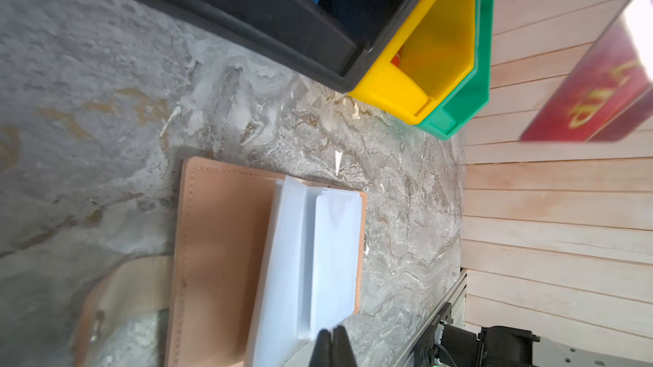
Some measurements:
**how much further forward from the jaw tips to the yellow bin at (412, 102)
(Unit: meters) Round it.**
0.17 m

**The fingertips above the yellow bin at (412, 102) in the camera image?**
no

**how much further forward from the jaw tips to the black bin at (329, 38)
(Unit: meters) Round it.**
0.08 m

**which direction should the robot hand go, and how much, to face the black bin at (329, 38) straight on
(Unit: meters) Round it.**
0.00 m left, 0.10 m up

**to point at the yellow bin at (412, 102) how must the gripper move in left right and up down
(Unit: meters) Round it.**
0.07 m right, 0.06 m up

